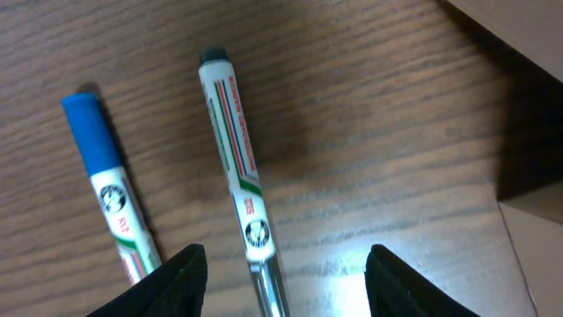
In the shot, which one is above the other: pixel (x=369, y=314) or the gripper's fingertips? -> the gripper's fingertips
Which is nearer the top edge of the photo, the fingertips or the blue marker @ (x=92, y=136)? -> the blue marker @ (x=92, y=136)
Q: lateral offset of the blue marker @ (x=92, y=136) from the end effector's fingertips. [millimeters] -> 89mm to the left
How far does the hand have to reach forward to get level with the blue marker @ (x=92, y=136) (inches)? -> approx. 2.1in
